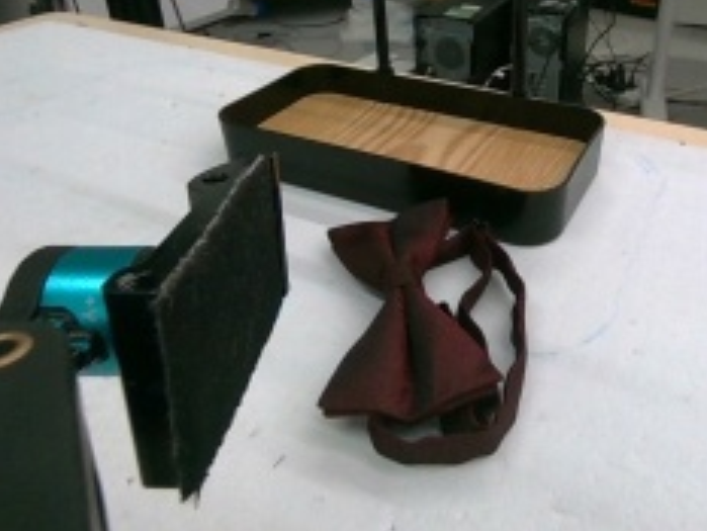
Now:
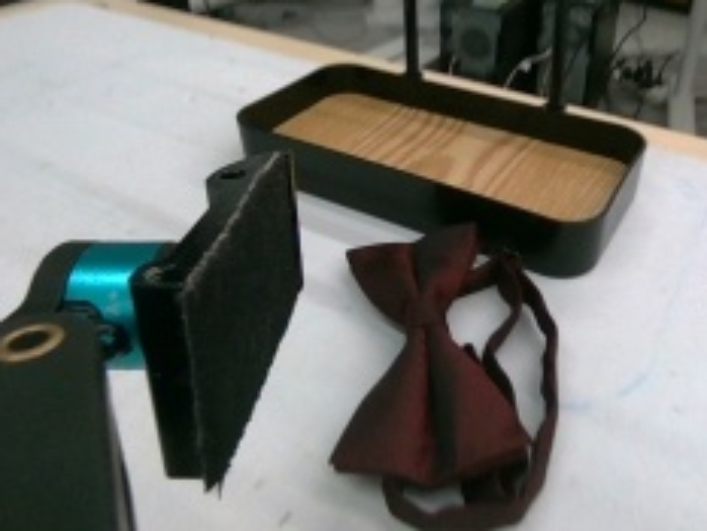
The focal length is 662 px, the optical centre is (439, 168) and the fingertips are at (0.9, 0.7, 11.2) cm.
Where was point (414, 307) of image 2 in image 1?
[392, 272]
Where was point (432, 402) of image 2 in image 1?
[410, 350]
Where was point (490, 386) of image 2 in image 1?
[463, 335]
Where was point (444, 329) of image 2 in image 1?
[420, 289]
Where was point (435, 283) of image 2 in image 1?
[410, 251]
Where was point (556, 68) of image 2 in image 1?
[519, 59]
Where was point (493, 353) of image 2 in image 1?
[466, 311]
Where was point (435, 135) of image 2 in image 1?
[408, 125]
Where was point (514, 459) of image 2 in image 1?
[486, 393]
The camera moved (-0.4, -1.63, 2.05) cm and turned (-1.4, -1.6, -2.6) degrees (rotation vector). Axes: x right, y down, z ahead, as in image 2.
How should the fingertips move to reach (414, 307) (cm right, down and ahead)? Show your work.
In image 1: (392, 272)
Lens distortion: small
Without the rotation = (392, 272) rotated by (1.4, 1.6, 2.6) degrees = (406, 254)
Shift in y = 254 - 307 = -53 px
Pixels from centre = 254 - 168 = 86 px
Depth = (focal length * move down - pixels from centre * move ahead) / shift = (662 * (-1.63) - 86 * 2.05) / (-53) = (-1079.06 - 176.3) / (-53) = -1255.36 / (-53) = 23.7 cm
Right of the camera = (x - centre x) * depth / focal length = (414 - 439) * 23.7 / 662 = -0.9 cm
Down from the camera = (y - centre y) * depth / focal length = (307 - 168) * 23.7 / 662 = 5.0 cm
Offset = (right, down, depth) - fingertips = (-0.9, 5.0, 23.7) - (0.9, 0.7, 11.2) = (-1.8, 4.3, 12.5) cm
Between the fingers? no
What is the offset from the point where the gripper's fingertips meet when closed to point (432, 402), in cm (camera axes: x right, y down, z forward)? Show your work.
In image 1: (410, 350)
Lens distortion: small
Without the rotation = (410, 350) rotated by (1.4, 1.6, 2.6) degrees = (421, 331)
Shift in y = 331 - 402 = -71 px
Pixels from centre = 331 - 168 = 163 px
Depth = (focal length * move down - pixels from centre * move ahead) / shift = (662 * (-1.63) - 163 * 2.05) / (-71) = (-1079.06 - 334.15) / (-71) = -1413.21 / (-71) = 19.9 cm
Right of the camera = (x - centre x) * depth / focal length = (432 - 439) * 19.9 / 662 = -0.2 cm
Down from the camera = (y - centre y) * depth / focal length = (402 - 168) * 19.9 / 662 = 7.0 cm
Offset = (right, down, depth) - fingertips = (-0.2, 7.0, 19.9) - (0.9, 0.7, 11.2) = (-1.1, 6.3, 8.7) cm
Between the fingers? no
